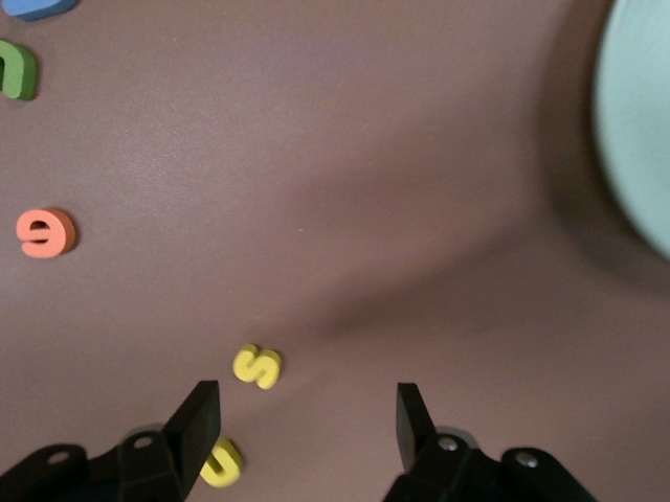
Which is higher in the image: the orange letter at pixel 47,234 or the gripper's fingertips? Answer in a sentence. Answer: The orange letter at pixel 47,234 is higher in the image.
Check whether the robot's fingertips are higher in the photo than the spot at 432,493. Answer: Yes.
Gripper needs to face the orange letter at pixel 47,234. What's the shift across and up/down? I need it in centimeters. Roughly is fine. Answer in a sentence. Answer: The gripper is lined up with the orange letter at pixel 47,234 once it moves 14 centimetres left and 6 centimetres up.
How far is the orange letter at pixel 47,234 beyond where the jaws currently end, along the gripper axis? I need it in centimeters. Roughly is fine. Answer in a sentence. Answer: Looking down the gripper's axis, the fingertips are behind the orange letter at pixel 47,234 by 5 centimetres.
